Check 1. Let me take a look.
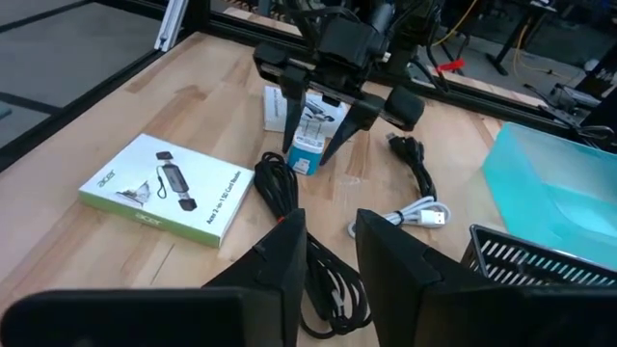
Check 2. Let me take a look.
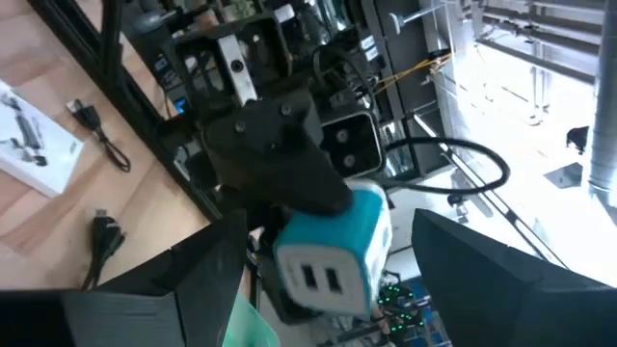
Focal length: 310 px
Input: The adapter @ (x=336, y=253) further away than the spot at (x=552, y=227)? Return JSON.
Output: {"result": false}
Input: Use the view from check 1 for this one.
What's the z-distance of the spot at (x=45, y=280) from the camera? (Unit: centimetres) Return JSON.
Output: {"result_cm": 20.4}
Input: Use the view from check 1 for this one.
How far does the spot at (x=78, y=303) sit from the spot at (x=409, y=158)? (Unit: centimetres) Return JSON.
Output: {"result_cm": 39.5}
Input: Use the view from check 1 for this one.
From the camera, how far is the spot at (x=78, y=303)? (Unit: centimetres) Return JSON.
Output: {"result_cm": 3.5}
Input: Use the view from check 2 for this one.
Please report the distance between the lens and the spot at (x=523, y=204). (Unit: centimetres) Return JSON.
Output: {"result_cm": 326.1}
